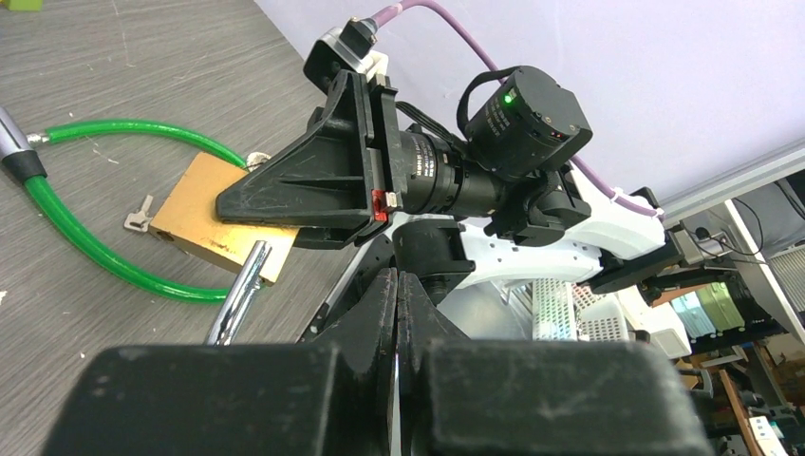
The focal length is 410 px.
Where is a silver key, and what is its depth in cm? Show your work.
Position in the image: (138, 220)
Endpoints: (134, 230), (149, 194)
Size in the image = √((149 - 134)² + (230 - 194)²) = 39 px
Real size ≈ 3.6 cm
Distance from the camera = focal length × real size / size in the image = 410 × 3.6 / 39 = 37.8 cm
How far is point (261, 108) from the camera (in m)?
0.54
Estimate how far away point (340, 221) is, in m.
0.23
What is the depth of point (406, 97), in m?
0.68
